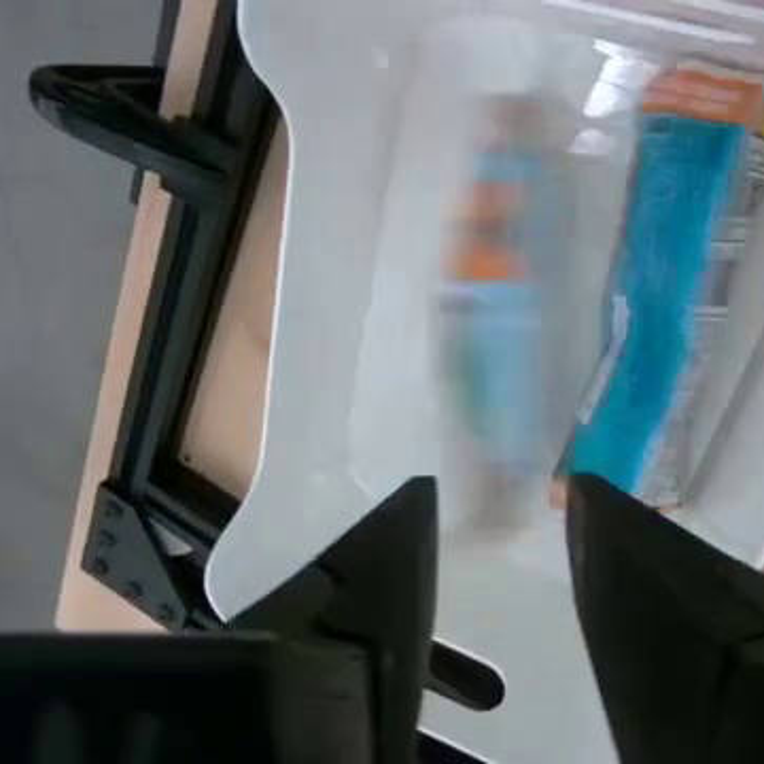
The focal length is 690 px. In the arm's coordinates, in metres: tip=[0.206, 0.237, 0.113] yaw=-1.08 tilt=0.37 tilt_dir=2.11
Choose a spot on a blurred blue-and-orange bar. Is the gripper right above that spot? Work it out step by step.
Blurred blue-and-orange bar: pixel (493, 319)
Going straight down, the gripper lands at: (609, 331)
Error right in the image ~ -0.037 m
Error up in the image ~ -0.002 m
Image right, in the arm's axes = (cos(yaw), sin(yaw)) = (cos(-1.08), sin(-1.08)) = (0.471, -0.882)
Image up, in the arm's axes = (-sin(yaw), cos(yaw)) = (0.882, 0.471)
Move = error right * image right + error up * image up = -0.037 * (0.471, -0.882) + (-0.002) * (0.882, 0.471) = (-0.019, 0.032) m
New position = tip + move = (0.206, 0.237) + (-0.019, 0.032) = (0.187, 0.269) m
Distance to move = sqrt((-0.019)**2 + 0.032**2) = 0.037 m
Lined up (within 0.02 m)? 0.037 >= 0.02, so no
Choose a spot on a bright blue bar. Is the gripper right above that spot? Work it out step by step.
Bright blue bar: pixel (673, 319)
Going straight down, the gripper lands at: (609, 331)
Error right in the image ~ 0.018 m
Error up in the image ~ 0.006 m
Image right, in the arm's axes = (cos(yaw), sin(yaw)) = (cos(-1.08), sin(-1.08)) = (0.471, -0.882)
Image up, in the arm's axes = (-sin(yaw), cos(yaw)) = (0.882, 0.471)
Move = error right * image right + error up * image up = 0.018 * (0.471, -0.882) + 0.006 * (0.882, 0.471) = (0.014, -0.013) m
New position = tip + move = (0.206, 0.237) + (0.014, -0.013) = (0.220, 0.224) m
Distance to move = sqrt(0.014**2 + (-0.013)**2) = 0.019 m
Lined up (within 0.02 m)? 0.019 < 0.02, so yes
